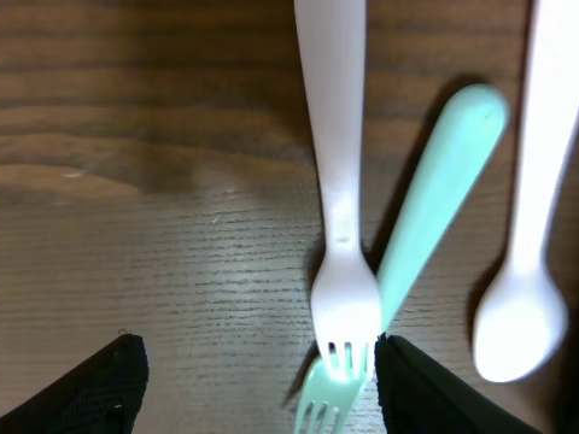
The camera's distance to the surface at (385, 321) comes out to 15.4 centimetres.
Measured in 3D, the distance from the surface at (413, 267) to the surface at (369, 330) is 2.9 centimetres.
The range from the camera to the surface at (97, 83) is 13.0 centimetres.
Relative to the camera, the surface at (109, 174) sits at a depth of 13.9 centimetres.
